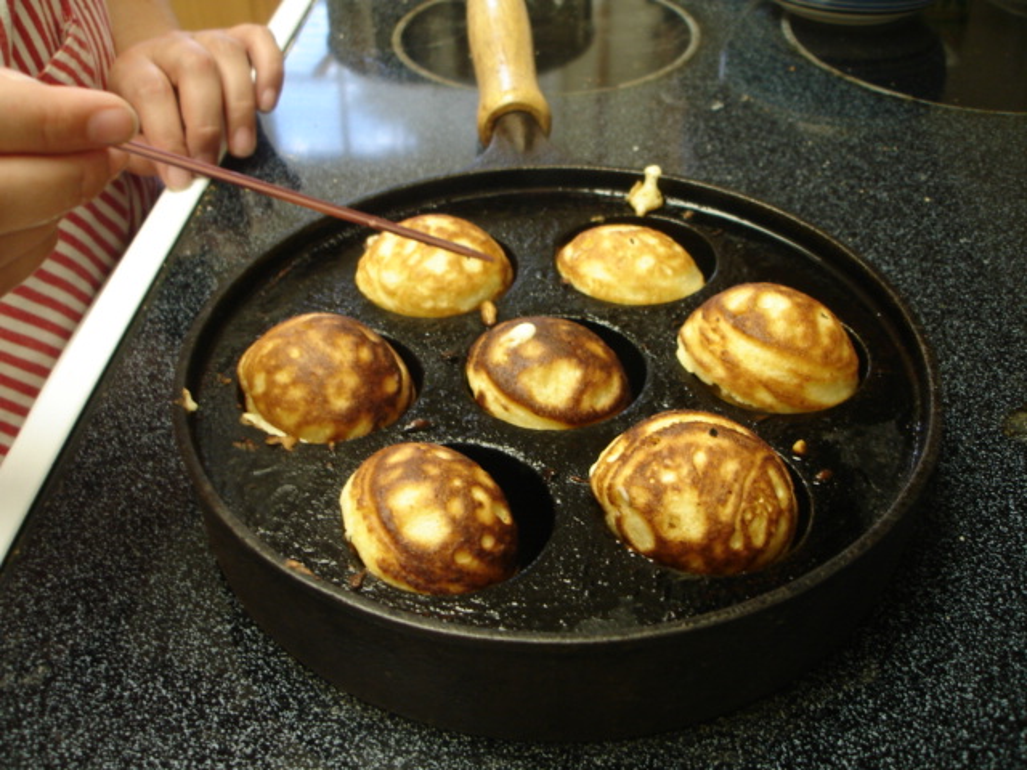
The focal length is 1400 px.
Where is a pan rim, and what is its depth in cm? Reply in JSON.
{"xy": [636, 632], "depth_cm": 35.0}
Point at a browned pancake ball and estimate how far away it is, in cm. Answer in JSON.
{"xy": [697, 494], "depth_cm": 39.0}
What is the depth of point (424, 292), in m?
0.477
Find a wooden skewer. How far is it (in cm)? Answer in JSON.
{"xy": [297, 199], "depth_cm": 41.8}
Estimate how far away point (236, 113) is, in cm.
62.2
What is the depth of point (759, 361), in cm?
43.7
